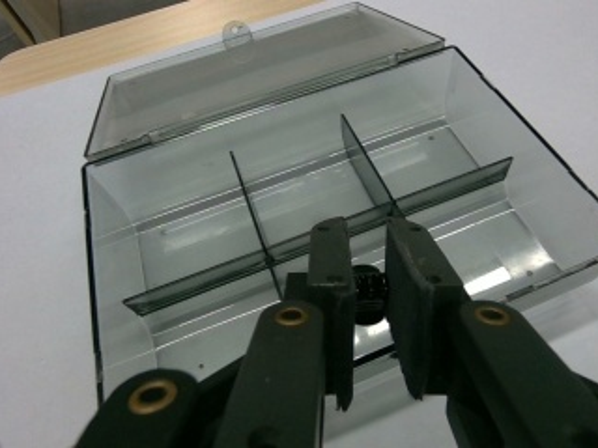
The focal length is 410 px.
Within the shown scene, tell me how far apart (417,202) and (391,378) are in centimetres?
7.7

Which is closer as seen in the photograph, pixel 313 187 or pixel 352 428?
pixel 352 428

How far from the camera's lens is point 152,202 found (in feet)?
0.729

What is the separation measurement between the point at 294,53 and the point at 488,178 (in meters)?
0.161

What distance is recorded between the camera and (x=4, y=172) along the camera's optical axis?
10.16 inches

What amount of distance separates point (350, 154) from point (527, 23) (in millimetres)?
172

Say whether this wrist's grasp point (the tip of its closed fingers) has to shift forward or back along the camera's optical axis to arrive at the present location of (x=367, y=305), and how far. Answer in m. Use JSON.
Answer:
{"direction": "back", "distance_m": 0.019}

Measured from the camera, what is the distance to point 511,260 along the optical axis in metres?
0.177

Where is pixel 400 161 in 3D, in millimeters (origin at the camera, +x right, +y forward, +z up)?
(55, 215, 34)

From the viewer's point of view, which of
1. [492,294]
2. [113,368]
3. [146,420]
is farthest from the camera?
[492,294]

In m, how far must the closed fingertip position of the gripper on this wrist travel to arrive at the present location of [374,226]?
0.078

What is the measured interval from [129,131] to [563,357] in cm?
23.4

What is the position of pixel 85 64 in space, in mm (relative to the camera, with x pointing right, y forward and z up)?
(-172, 341, 129)

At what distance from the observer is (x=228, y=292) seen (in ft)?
0.617

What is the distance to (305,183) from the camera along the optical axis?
0.215 m

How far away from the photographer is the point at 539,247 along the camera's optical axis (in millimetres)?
178

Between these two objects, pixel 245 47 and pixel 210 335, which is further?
pixel 245 47

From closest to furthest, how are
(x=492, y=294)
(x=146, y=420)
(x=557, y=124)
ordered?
(x=146, y=420) < (x=492, y=294) < (x=557, y=124)

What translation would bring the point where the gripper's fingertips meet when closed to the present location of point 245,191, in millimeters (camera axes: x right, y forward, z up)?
(-43, 77, 23)

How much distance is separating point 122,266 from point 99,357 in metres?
0.053

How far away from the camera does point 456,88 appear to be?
201 millimetres

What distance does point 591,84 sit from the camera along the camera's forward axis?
22.8 cm

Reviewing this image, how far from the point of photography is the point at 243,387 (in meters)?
0.055

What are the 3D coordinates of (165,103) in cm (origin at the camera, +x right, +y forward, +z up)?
(-8.3, 26.1, 7.5)

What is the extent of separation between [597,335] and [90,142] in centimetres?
24.0

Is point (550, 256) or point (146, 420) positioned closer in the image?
point (146, 420)

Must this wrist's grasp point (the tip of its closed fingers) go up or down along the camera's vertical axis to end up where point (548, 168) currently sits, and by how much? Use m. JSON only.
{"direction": "up", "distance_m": 0.030}
